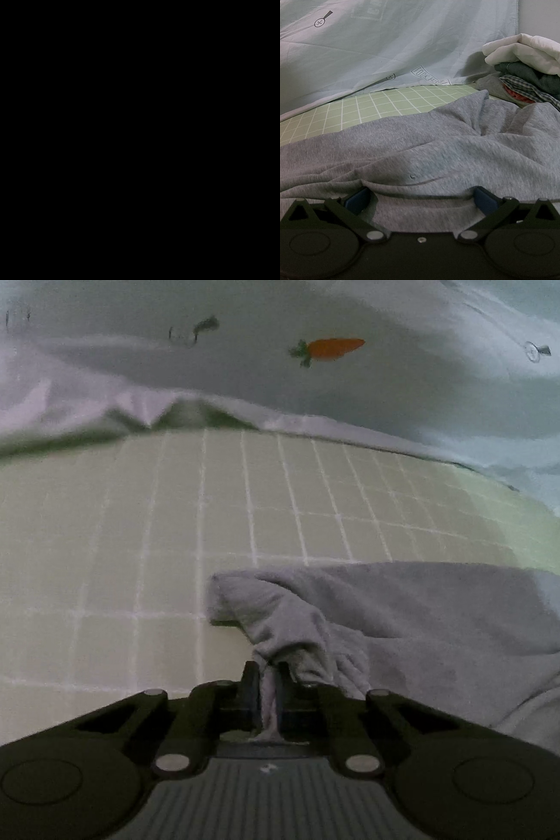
> Distance of the green checked sheet at (x=96, y=560) from the lens (m)? Digits only.
0.186
> Tell me the depth offset from the surface at (x=196, y=545) to the surface at (x=337, y=413). Answer in m. Digits only.
0.148
> Out of the surface at (x=263, y=491) and the surface at (x=46, y=668), which is closer in?
surface at (x=46, y=668)
> Estimate the real-world distance between the surface at (x=263, y=491) and the green checked sheet at (x=96, y=560). Answer in m. Digits only.
0.141
> The surface at (x=196, y=545) is how far from the surface at (x=373, y=575) (m)? Digits only.
0.128
> What is the distance between the camera and the surface at (x=158, y=412) (m)? Digits only.
0.289
> What distance is the surface at (x=373, y=575) from the camera at (m)? Digits only.
0.230
> Let me check the distance from the surface at (x=46, y=668) to the surface at (x=337, y=413). Answer in m. Digits only.
0.382
